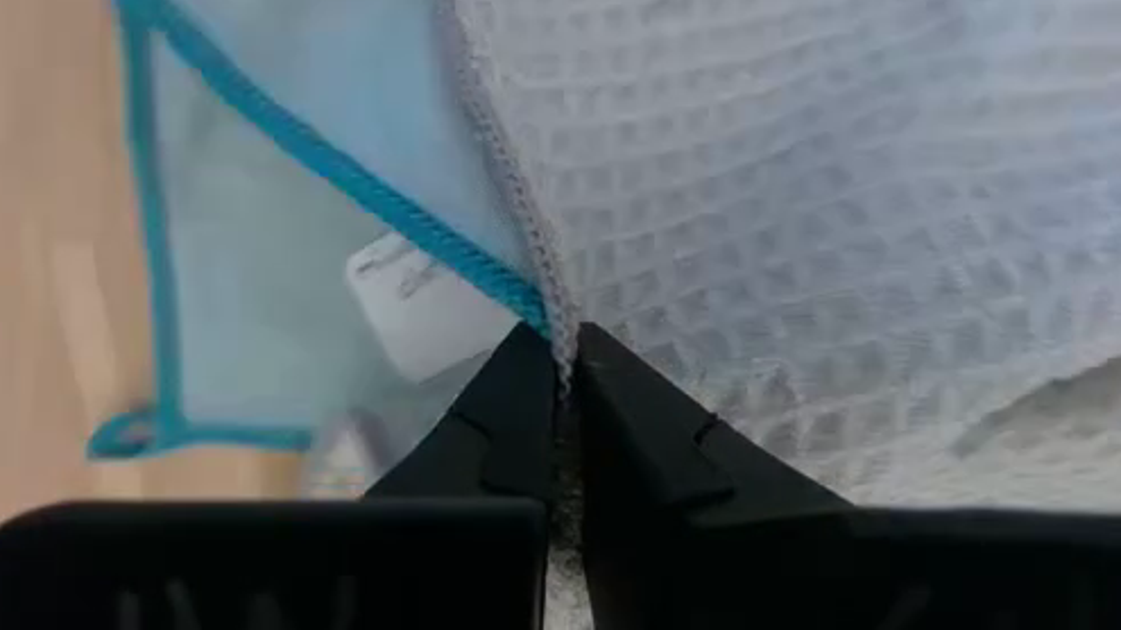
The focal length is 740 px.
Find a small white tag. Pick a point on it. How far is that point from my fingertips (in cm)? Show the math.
Where the fingertips would meet: pixel (566, 357), depth: about 11.0 cm
Small white tag: pixel (438, 322), depth: about 17.9 cm
Forward = object depth - fingertip depth = 17.9 - 11.0 = 6.9 cm
Right of the fingertips: about -2.5 cm
Down from the fingertips: about 0.4 cm
Distance = sqrt(forward^2 + right^2 + down^2) = sqrt(6.9^2 + (-2.5)^2 + 0.4^2) = 7.3 cm
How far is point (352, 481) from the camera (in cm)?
18.8
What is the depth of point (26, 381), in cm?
19.2
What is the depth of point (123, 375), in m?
0.19
